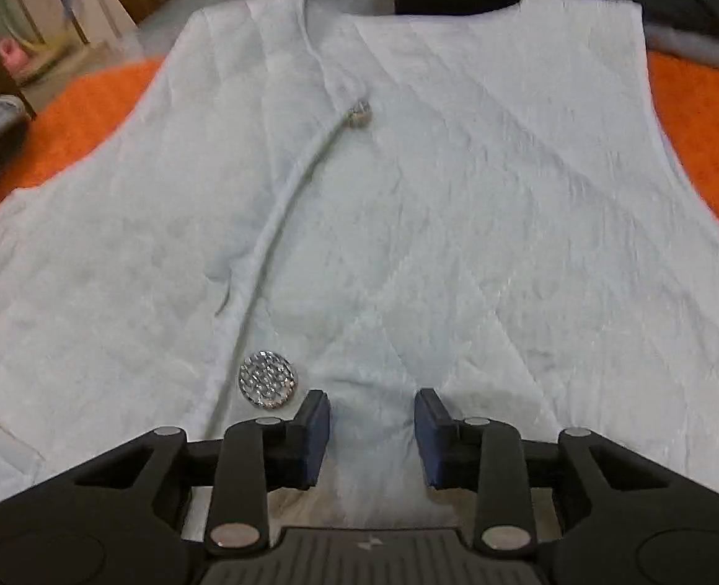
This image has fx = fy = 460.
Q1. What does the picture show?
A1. The picture shows a black gripper over a pale quilted vest-like garment spread on an orange surface.

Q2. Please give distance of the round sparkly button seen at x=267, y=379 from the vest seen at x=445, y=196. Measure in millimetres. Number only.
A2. 116

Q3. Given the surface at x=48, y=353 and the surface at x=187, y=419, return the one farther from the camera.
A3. surface at x=48, y=353

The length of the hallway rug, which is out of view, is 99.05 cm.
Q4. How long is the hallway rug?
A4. The hallway rug is 99.05 cm long.

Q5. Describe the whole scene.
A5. A pale quilted sleeveless garment with sparkly round buttons is laid out on a bright orange surface. The black jaws of a gripper reach in from the bottom edge. Some blurry items are visible in the background at the top.

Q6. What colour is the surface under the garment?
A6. The surface under the garment is orange.

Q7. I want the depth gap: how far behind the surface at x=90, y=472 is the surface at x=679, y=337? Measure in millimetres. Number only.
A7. 77

